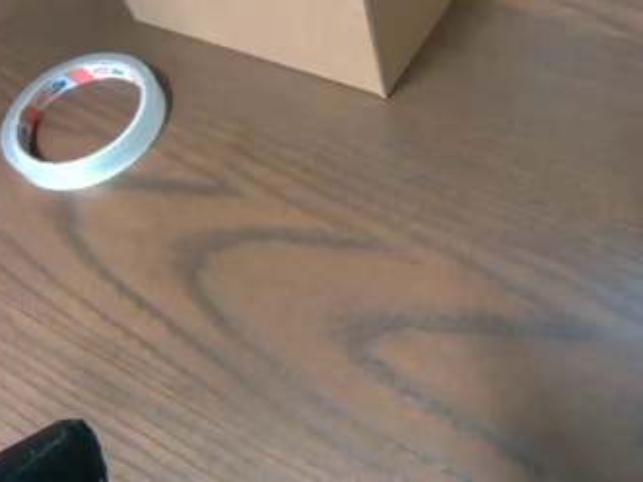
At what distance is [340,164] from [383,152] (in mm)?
24

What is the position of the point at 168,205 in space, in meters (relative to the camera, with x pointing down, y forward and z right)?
(-0.019, 0.351, -0.080)

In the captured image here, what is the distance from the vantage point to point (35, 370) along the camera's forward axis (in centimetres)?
31.8

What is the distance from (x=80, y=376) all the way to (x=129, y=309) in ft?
0.121

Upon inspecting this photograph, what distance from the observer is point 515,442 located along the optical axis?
0.817 feet

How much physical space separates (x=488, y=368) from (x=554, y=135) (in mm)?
132

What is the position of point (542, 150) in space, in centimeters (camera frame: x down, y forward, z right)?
(-4.7, 31.5, 11.5)

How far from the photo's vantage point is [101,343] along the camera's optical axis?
0.317 meters

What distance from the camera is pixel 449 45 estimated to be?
1.203 feet

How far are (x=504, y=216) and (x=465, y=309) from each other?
53mm

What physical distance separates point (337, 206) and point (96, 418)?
14.9 centimetres

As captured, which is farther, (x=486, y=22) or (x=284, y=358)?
(x=486, y=22)

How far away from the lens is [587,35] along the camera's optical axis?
348 millimetres

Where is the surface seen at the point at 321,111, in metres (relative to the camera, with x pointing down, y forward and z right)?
(-0.074, 0.362, 0.001)

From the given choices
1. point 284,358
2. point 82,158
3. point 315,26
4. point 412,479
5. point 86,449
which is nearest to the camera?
point 86,449

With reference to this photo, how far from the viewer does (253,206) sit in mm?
337

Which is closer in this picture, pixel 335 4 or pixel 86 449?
pixel 86 449

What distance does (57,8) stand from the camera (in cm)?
46.0

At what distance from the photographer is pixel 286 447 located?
10.64 inches

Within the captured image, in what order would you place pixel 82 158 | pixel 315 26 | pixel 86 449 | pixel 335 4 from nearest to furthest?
pixel 86 449, pixel 335 4, pixel 315 26, pixel 82 158

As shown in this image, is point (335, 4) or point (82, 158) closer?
point (335, 4)

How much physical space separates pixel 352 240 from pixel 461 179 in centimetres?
6.4

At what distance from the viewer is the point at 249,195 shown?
34.3cm
